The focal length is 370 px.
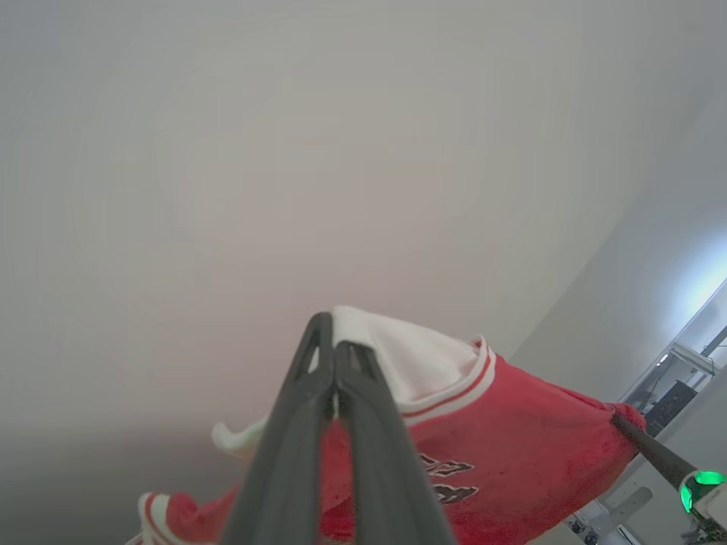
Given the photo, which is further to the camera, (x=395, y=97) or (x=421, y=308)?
(x=421, y=308)

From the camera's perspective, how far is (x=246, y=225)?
0.292 meters

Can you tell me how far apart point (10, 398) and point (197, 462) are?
0.606ft

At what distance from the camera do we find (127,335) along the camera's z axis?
0.914 feet

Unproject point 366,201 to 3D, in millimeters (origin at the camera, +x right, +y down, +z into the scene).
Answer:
(3, -65, 343)

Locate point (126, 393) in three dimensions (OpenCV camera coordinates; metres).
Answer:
(-0.203, 0.104, 0.297)

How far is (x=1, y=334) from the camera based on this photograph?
0.232 metres

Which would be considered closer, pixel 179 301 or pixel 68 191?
pixel 68 191

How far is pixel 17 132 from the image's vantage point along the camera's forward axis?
0.196m

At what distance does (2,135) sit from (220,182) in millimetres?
126

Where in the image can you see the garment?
[514, 447]

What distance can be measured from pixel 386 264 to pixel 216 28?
0.805 feet

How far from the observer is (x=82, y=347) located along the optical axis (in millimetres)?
264

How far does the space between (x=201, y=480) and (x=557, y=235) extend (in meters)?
0.549

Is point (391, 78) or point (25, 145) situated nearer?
point (25, 145)

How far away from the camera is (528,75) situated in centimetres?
38.5

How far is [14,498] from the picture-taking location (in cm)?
28.2

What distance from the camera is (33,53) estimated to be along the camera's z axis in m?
0.187
